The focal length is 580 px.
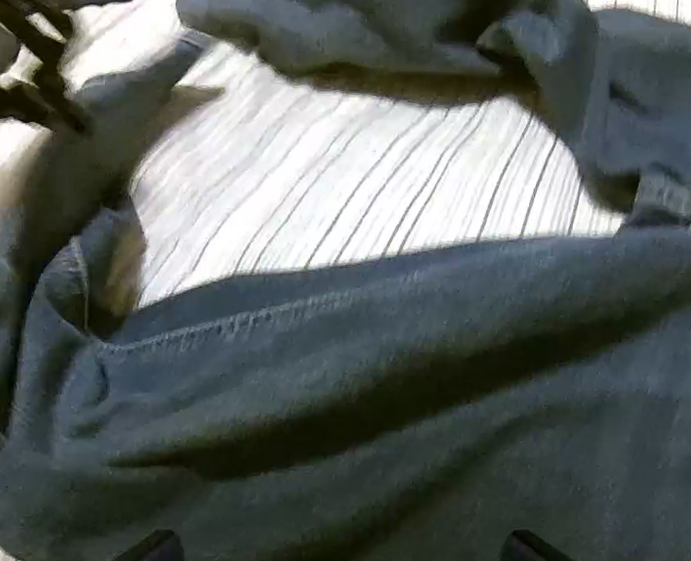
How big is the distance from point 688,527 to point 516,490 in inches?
2.85

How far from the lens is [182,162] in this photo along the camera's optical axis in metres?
0.371

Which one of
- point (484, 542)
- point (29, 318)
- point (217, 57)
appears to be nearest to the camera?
point (484, 542)

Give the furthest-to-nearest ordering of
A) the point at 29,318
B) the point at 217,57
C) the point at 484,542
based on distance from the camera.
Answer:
1. the point at 217,57
2. the point at 29,318
3. the point at 484,542

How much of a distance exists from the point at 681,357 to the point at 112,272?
299 millimetres

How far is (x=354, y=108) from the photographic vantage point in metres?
0.370

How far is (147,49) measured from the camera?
497 millimetres

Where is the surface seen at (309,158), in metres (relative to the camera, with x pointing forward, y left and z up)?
(0.346, 0.021, 0.074)

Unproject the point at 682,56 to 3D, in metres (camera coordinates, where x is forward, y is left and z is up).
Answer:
(0.334, -0.229, 0.167)

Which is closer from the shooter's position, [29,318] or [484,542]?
[484,542]

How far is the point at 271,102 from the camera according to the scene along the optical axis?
0.394 meters

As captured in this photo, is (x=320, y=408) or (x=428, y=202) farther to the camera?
(x=428, y=202)

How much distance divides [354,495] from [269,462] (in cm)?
3.7

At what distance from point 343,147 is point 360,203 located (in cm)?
5.2

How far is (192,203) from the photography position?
34.3 cm

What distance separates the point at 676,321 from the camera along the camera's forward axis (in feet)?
0.747

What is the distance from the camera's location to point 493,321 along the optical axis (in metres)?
0.221

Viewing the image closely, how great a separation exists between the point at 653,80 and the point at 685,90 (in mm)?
23

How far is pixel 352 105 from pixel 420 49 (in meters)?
0.062

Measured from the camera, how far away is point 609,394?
0.711 ft

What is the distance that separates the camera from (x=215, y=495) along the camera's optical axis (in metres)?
0.217

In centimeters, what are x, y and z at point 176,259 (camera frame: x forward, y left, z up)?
(31.6, 9.3, 1.4)
